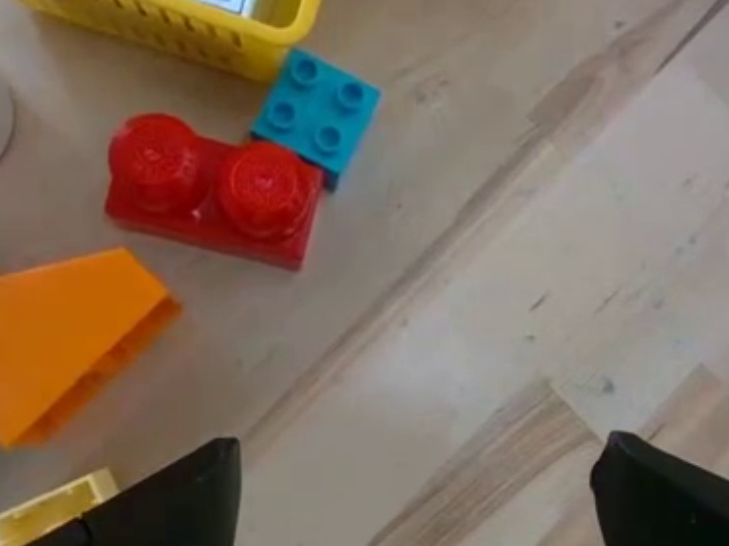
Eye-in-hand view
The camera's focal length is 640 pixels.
Operator: Along the line the hand is pointing, how far ahead of the fingertips does the little blue brick at (317,110) lie? A rough figure will do.
Robot: 0.12 m
Operator: In this wrist-cam shot, should you move up or down to point straight at the red two-stud brick at (213,183)?
Robot: up
Operator: which way to nudge the arm for the red two-stud brick at (213,183), left or right
Robot: left
